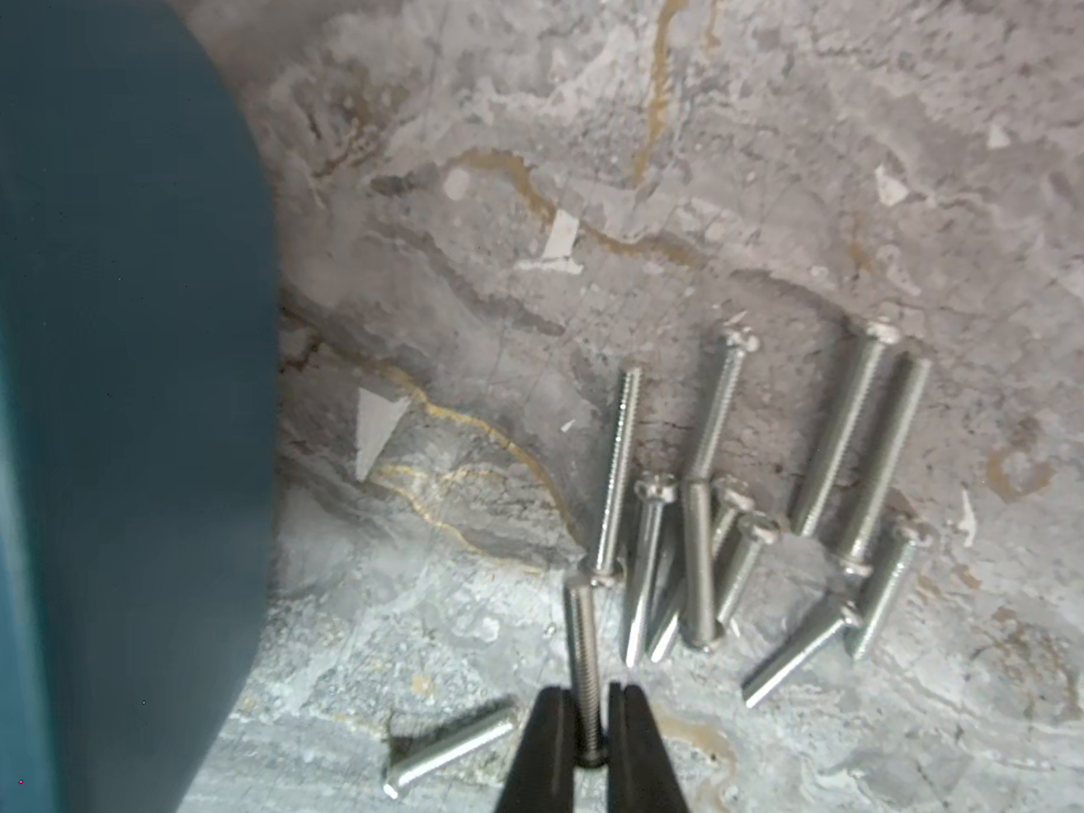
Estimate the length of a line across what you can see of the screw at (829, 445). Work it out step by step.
Physical span ≈ 4.3 cm
Edges: (794, 527), (885, 319)
Span in pixels = √((885 - 794)² + (527 - 319)²) = 227 px
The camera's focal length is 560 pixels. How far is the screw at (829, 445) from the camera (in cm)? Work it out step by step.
Depth = focal length · physical span / span in pixels = 560 · 4.3 / 227 = 10.6 cm
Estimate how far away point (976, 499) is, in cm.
11.9
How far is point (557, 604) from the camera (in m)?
0.123
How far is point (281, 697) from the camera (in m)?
0.128
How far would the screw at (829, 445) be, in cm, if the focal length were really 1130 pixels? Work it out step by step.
Depth = focal length · physical span / span in pixels = 1130 · 4.3 / 227 = 21.4 cm
